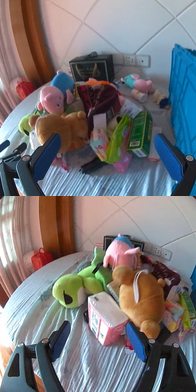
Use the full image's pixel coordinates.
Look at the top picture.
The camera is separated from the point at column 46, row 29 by 77.7 centimetres.
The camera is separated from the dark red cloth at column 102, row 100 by 34.3 centimetres.
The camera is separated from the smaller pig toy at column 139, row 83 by 53.1 centimetres.
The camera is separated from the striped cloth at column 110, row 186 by 25.3 centimetres.
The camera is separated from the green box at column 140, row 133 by 29.6 centimetres.
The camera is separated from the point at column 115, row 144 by 27.5 centimetres.
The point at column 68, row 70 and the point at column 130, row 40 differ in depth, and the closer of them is the point at column 130, row 40.
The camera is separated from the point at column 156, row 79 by 64.5 centimetres.
